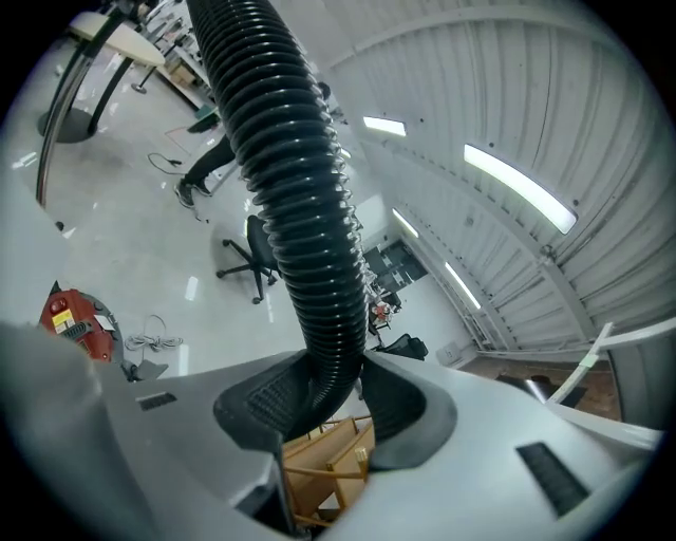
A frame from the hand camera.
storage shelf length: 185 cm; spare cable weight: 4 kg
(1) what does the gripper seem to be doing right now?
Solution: it seems to be holding a black corrugated hose between its fingers.
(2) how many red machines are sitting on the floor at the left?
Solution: just one
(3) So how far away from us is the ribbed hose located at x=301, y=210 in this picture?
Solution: ~0.06 m
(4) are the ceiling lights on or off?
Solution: the ceiling lights are on.
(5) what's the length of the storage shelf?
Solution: 185 cm
